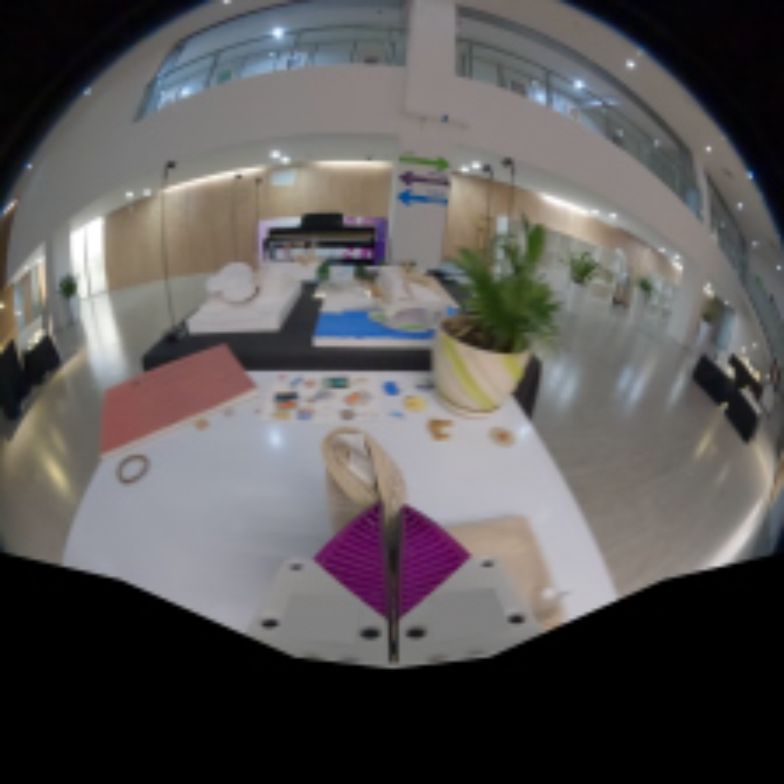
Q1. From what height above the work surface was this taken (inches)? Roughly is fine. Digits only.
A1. 13

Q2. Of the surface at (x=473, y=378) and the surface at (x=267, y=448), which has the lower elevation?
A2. surface at (x=267, y=448)

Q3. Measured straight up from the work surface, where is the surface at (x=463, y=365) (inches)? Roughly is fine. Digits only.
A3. 4

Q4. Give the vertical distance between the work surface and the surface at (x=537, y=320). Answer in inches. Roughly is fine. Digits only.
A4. 8

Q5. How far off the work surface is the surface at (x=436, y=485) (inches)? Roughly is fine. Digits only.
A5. 0

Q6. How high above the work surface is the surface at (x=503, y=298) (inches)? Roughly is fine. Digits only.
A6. 9

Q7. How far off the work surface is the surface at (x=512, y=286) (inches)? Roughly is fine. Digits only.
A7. 10

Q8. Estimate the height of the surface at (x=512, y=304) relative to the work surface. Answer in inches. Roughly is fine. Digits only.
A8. 9

